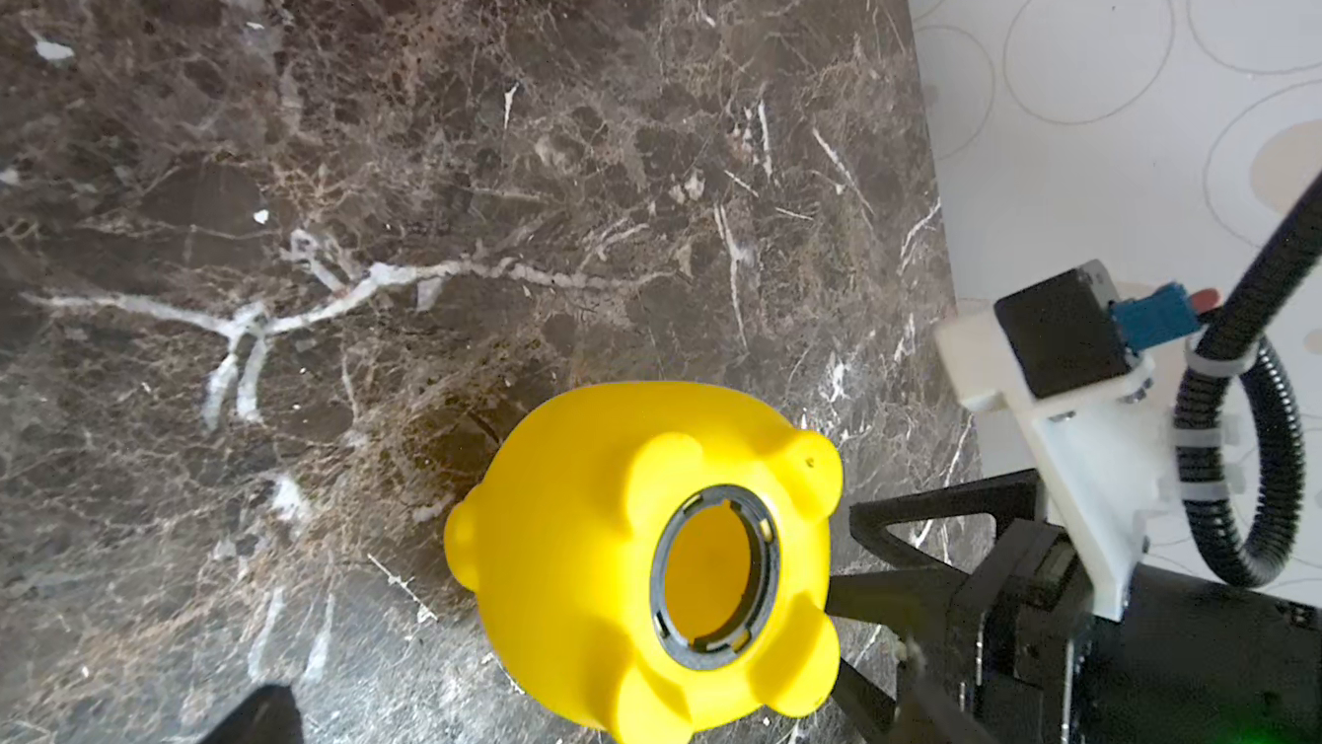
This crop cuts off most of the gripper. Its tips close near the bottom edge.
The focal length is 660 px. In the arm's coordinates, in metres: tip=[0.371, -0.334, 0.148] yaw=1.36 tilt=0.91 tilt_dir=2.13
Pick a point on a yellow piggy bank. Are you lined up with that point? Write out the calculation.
Yellow piggy bank: pixel (639, 527)
Spot straight below the gripper: (286, 576)
Offset right in the picture ≈ 0.041 m
Offset up in the picture ≈ 0.019 m
Picture right, in the arm's axes = (cos(yaw), sin(yaw)) = (cos(1.36), sin(1.36)) = (0.209, 0.978)
Picture up, in the arm's axes = (-sin(yaw), cos(yaw)) = (-0.978, 0.209)
Move = offset right × picture right + offset up × picture up = 0.041 × (0.209, 0.978) + 0.019 × (-0.978, 0.209) = (-0.010, 0.044) m
Goal = tip + move = (0.371, -0.334) + (-0.010, 0.044) = (0.361, -0.290) m
Length of the move = √((-0.010)² + 0.044²) = 0.045 m
Lined up (within 0.02 m)? 0.045 ≥ 0.02, so no
